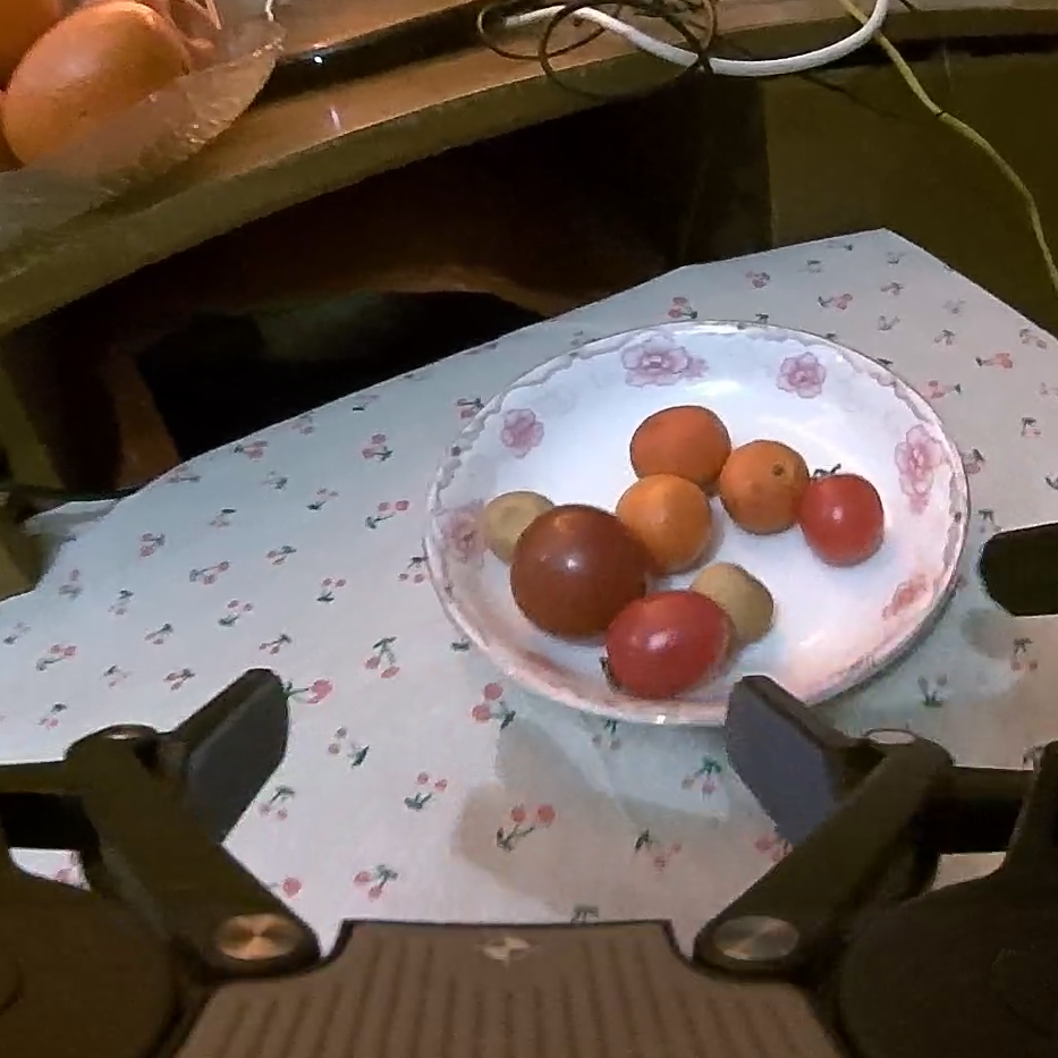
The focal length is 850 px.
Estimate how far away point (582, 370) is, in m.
0.33
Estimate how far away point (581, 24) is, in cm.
38.1
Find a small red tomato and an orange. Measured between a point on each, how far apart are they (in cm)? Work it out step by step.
Small red tomato: pixel (665, 642), depth ≈ 22.3 cm
Orange: pixel (766, 477), depth ≈ 26.4 cm
Offset in the image plane ≈ 6.1 cm
Depth offset = 26.4 − 22.3 = 4.1 cm
Total distance = √(offset in the image plane² + depth offset²) = √(6.1² + 4.1²) = 7.3 cm
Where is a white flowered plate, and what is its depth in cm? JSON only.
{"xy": [557, 432], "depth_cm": 32.4}
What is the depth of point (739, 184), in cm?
42.5
